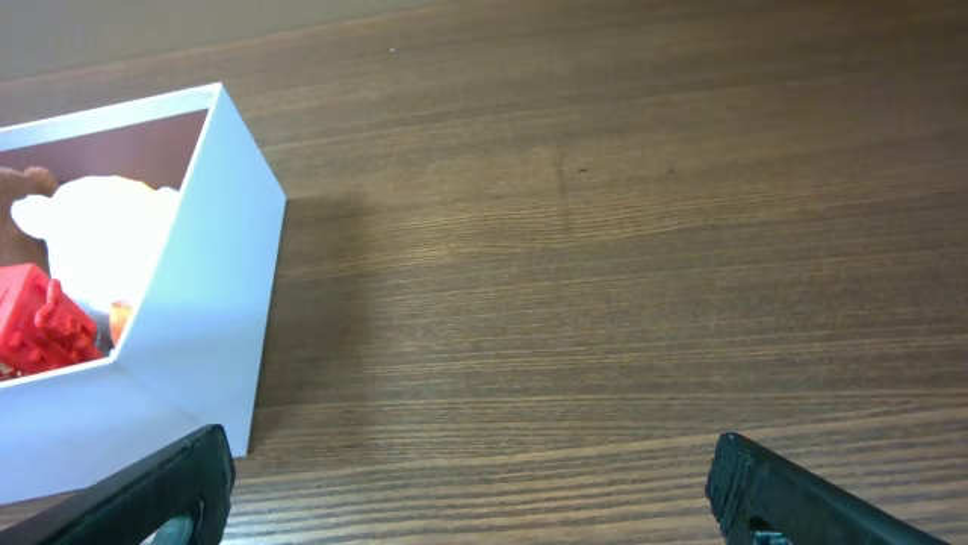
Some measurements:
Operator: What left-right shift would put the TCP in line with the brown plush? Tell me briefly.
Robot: 26.0 centimeters left, approximately.
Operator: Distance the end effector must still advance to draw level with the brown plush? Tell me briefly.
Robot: About 20.3 centimeters, forward only.
